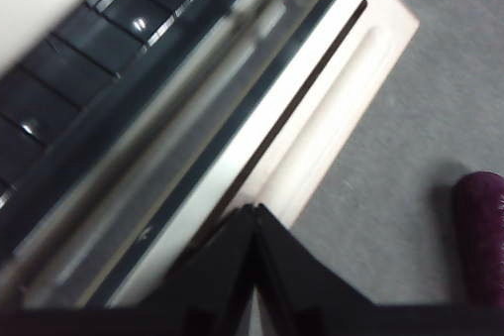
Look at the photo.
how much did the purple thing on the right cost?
can't tell from the photo
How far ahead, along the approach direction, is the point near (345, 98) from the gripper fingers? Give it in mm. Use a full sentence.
Only counting the approach direction, the point near (345, 98) is forward of the fingertip plane by 49 mm.
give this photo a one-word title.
gripper
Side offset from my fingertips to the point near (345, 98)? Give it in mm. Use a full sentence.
Lining my fingers up with the point near (345, 98) takes a sideways move of 32 mm to the right.
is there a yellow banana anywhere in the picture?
no, there's no banana in view.
